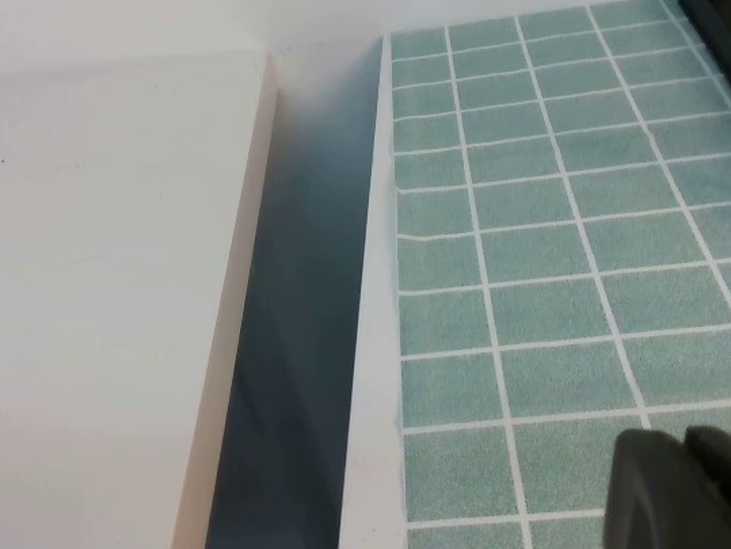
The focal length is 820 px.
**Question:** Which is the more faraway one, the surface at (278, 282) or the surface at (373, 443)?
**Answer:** The surface at (278, 282)

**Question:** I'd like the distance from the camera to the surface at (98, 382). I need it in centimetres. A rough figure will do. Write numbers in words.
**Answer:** Thirty-nine centimetres

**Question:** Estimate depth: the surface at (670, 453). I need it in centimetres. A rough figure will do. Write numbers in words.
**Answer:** Ten centimetres

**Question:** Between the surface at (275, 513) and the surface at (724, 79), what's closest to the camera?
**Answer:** The surface at (724, 79)

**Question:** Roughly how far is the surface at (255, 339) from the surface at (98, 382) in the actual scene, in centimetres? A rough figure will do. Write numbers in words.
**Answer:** Forty-five centimetres

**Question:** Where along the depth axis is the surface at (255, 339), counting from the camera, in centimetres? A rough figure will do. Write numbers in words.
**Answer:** Eighty-four centimetres

